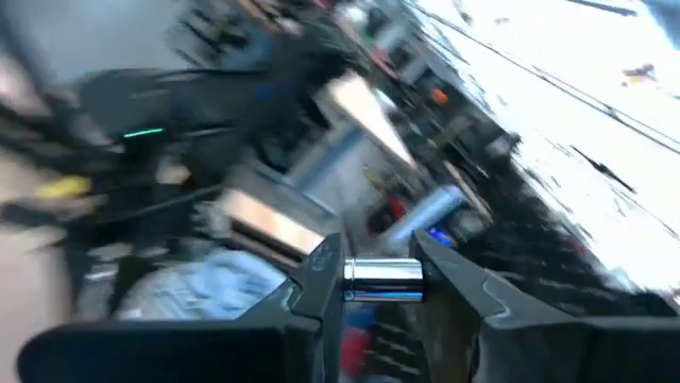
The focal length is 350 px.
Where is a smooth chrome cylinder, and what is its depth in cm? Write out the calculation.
Location: (380, 280)
Endpoints: (383, 259), (383, 301)
Span in pixels = 301 - 259 = 42 px
Real span ~ 1.1 cm
Depth = focal length * real span / span in pixels = 350 * 1.1 / 42 = 9.2 cm
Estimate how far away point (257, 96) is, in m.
0.413
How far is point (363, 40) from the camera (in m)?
4.271
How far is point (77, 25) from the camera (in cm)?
205.6
